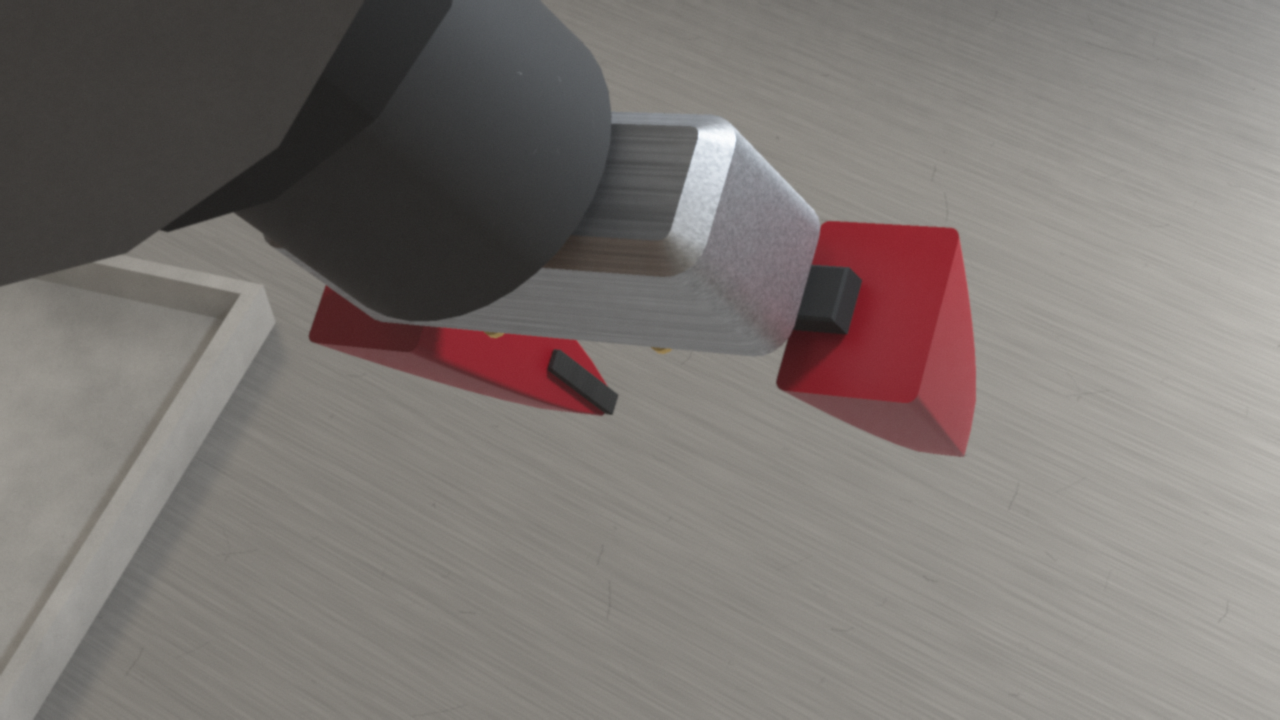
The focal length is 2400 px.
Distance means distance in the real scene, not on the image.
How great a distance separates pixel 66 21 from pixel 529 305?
5.69 inches

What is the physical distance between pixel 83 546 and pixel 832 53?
1.183 feet

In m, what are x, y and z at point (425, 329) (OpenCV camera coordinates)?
(-0.038, -0.005, 0.424)

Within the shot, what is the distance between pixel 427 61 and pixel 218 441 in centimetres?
56.5

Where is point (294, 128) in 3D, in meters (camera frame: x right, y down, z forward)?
(-0.043, -0.029, 0.297)

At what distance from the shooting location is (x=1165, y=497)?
0.80 m

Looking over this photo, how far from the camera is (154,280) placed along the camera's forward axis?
89.9 cm

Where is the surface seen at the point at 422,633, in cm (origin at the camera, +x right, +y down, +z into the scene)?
(-7.3, 9.1, 80.0)

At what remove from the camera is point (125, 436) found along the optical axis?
0.87 meters

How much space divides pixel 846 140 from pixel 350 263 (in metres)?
0.61

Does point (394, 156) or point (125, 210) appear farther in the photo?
point (394, 156)

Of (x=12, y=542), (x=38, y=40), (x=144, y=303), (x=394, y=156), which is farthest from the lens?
(x=144, y=303)

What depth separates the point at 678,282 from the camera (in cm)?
35.2

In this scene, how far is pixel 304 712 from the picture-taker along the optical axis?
784 mm

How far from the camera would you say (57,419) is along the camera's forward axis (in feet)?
2.88

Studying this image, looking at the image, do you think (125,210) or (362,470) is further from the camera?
(362,470)

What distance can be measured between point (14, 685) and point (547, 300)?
459mm

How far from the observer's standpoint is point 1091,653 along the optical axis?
0.77 metres

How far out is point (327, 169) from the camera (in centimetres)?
32.1

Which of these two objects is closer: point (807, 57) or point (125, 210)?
point (125, 210)

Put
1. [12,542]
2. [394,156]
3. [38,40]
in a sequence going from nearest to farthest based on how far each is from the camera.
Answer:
[38,40]
[394,156]
[12,542]

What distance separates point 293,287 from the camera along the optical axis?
914 mm

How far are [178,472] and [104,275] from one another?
3.87 inches
